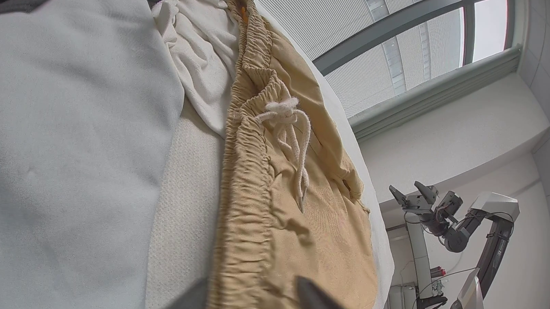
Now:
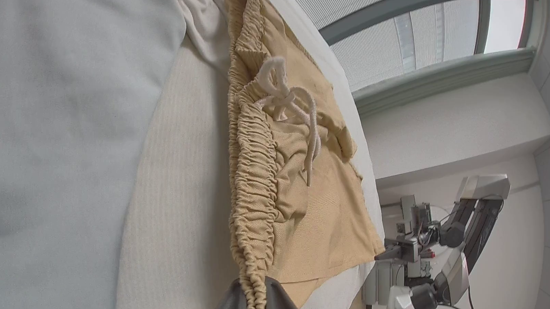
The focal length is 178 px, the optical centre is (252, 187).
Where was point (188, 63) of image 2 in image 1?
[190, 140]
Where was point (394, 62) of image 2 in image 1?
[385, 86]
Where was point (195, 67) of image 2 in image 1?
[199, 144]
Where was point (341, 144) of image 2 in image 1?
[349, 186]
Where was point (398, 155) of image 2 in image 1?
[398, 177]
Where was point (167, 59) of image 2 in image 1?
[163, 143]
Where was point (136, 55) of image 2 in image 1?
[120, 148]
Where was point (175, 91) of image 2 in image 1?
[176, 186]
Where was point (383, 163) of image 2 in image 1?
[383, 187]
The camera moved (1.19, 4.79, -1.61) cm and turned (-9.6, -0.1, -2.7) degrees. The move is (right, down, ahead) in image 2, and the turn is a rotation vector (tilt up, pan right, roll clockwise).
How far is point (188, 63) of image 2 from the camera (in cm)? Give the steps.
In image 1: (190, 140)
Lens distortion: too large to triangulate
Estimated depth ≈ 11.8 cm
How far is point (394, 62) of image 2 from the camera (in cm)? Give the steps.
In image 1: (385, 86)
Lens distortion: too large to triangulate
Estimated depth ≈ 112.9 cm
